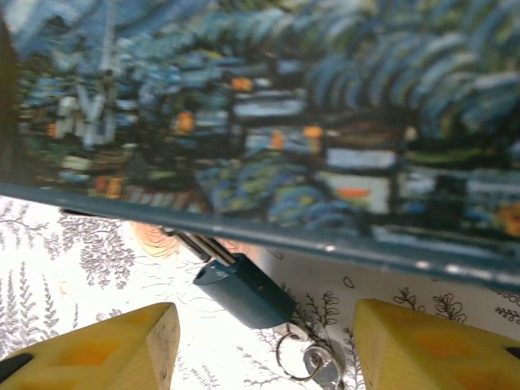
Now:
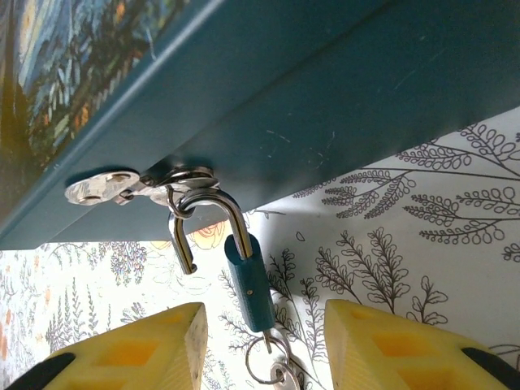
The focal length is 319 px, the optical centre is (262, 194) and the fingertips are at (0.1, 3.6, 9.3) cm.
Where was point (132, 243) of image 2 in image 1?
[113, 241]
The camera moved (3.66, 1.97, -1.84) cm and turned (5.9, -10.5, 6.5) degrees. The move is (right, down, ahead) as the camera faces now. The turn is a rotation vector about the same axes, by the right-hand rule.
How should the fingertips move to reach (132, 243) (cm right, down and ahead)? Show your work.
In image 1: (113, 241)
Lens distortion: small
Without the rotation = (113, 241) rotated by (-5.9, 10.5, -6.5) degrees = (184, 284)
Shift in x = 184 - 132 = 52 px
Pixels from centre = 184 - 262 = -78 px
Depth = (focal length * move right - pixels from centre * move ahead) / shift = (319 * 3.66 - (-78) * (-1.84)) / 52 = (1167.54 - 143.52) / 52 = 1024.02 / 52 = 19.7 cm
Right of the camera = (x - centre x) * depth / focal length = (132 - 262) * 19.7 / 319 = -8.0 cm
Down from the camera = (y - centre y) * depth / focal length = (243 - 194) * 19.7 / 319 = 3.0 cm
From the fingertips = (right, down, depth) - fingertips = (-8.0, 3.0, 19.7) - (0.1, 3.6, 9.3) = (-8.1, -0.6, 10.4) cm
Between the fingers? no
